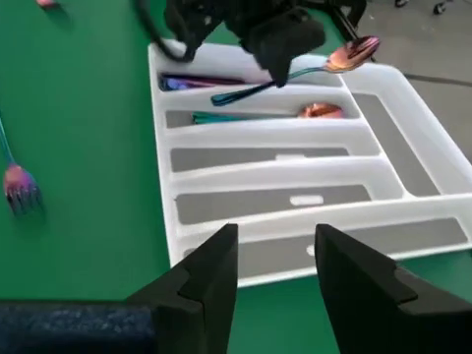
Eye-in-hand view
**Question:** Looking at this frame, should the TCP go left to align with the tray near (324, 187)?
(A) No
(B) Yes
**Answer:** (A)

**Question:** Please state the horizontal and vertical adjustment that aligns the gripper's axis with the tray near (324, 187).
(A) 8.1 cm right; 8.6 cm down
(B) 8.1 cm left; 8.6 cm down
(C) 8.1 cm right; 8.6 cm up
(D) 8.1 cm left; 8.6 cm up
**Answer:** (A)

